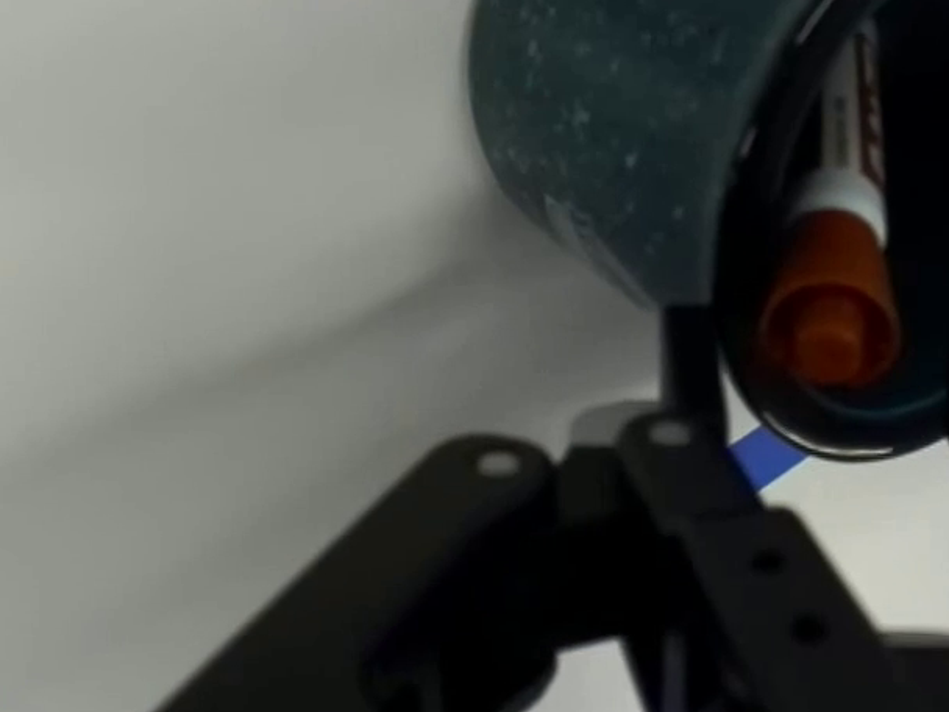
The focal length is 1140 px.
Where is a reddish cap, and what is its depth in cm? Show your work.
Position in the image: (829, 336)
Endpoints: (829, 211), (829, 386)
Span in the image = 386 - 211 = 175 px
Actual span: about 2.6 cm
Depth = focal length * actual span / span in the image = 1140 * 2.6 / 175 = 16.9 cm
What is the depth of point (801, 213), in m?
0.17
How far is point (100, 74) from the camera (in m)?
0.19
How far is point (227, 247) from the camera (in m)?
0.21
